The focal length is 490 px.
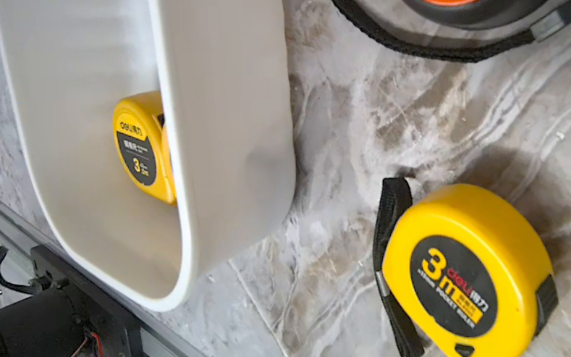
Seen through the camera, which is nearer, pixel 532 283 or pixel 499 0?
pixel 499 0

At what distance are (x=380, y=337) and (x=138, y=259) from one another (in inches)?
5.26

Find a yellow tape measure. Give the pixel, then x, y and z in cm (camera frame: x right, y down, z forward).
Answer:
(465,279), at (5.8, 3.0, 15.0)

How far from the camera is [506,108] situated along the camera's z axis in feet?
0.495

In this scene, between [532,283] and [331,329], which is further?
[331,329]

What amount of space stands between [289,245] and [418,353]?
89 mm

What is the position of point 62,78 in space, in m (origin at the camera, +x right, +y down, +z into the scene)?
(-0.120, -0.055, 0.318)

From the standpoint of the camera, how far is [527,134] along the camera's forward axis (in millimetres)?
147

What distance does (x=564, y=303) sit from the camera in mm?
152

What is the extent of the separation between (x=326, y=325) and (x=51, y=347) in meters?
0.311

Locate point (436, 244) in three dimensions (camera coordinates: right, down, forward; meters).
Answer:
(0.050, 0.020, 0.156)

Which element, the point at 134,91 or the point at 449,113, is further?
the point at 134,91

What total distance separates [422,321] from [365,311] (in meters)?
0.062

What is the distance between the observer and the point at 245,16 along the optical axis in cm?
20.2

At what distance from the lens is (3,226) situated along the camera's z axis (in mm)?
686

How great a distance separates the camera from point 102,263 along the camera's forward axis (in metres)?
0.290

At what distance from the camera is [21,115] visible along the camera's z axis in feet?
1.008

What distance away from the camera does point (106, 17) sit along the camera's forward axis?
324mm
